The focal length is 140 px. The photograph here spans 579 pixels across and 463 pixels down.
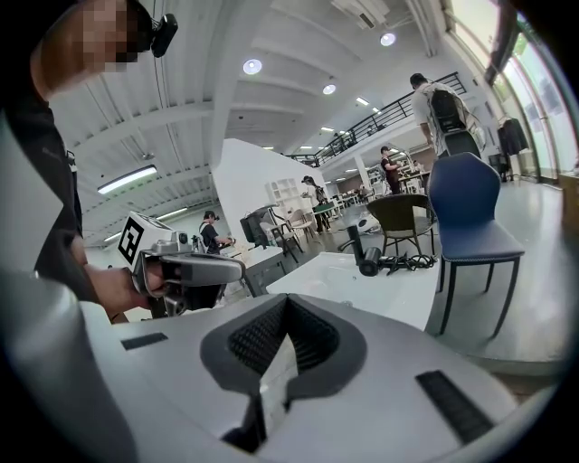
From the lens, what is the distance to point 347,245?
0.52m

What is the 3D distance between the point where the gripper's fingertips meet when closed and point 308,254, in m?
2.27

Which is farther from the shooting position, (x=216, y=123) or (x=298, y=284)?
(x=216, y=123)

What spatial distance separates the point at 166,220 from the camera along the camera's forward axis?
354.2 cm

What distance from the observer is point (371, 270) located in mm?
426

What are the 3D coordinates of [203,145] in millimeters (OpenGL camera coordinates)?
(-1711, 1632, -2163)

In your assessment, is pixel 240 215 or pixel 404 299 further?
pixel 240 215

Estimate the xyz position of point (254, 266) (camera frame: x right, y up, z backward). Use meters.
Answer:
(-0.314, -0.340, -1.159)

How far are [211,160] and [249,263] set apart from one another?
8.450ft

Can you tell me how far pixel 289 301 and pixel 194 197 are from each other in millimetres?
5137

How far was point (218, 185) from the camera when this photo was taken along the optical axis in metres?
2.81

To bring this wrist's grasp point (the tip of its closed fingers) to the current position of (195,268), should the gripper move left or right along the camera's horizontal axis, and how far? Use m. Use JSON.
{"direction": "left", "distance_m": 0.101}

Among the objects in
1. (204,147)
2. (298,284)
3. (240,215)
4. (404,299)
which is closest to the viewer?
(404,299)

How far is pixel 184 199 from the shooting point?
12.434ft

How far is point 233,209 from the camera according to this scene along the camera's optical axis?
9.784 ft

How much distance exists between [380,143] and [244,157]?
4.92 metres

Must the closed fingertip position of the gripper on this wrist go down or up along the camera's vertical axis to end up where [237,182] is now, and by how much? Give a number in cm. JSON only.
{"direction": "up", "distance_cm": 118.4}

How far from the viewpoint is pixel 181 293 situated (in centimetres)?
15.3

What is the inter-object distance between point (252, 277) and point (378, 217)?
3.792ft

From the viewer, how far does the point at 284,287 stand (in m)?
0.60

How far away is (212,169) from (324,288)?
3361 mm

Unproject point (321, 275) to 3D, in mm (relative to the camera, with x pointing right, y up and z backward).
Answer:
(156, -235, -645)

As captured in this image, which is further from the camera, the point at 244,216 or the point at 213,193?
the point at 213,193

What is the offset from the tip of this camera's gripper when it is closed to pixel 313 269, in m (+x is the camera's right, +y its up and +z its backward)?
(0.130, -0.169, -0.588)

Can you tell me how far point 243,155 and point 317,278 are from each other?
12.354 ft

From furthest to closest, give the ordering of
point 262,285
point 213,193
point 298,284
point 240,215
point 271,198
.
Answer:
point 213,193 > point 271,198 > point 240,215 > point 262,285 > point 298,284

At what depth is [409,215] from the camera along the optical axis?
716 millimetres
